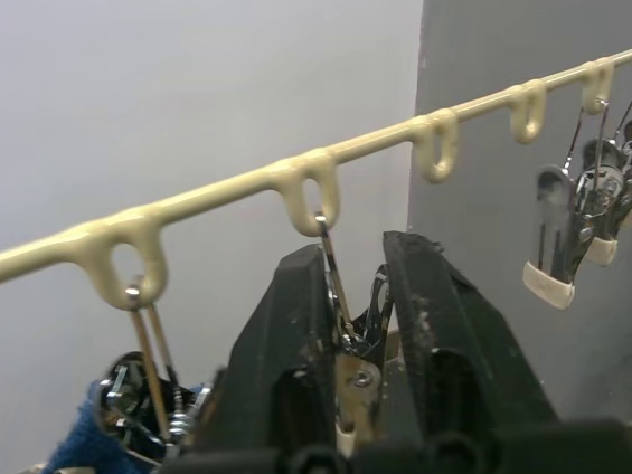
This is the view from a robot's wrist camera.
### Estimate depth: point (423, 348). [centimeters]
Point (423, 348) sits about 6.8 cm away.

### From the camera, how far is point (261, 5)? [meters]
Its depth is about 0.611 m.

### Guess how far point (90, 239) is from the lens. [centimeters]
It's 8.7 cm away.

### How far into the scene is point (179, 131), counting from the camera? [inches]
Roughly 25.8 in.

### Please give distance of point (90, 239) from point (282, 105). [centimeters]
About 64.2 cm, straight-line.

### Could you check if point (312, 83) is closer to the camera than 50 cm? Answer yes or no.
No

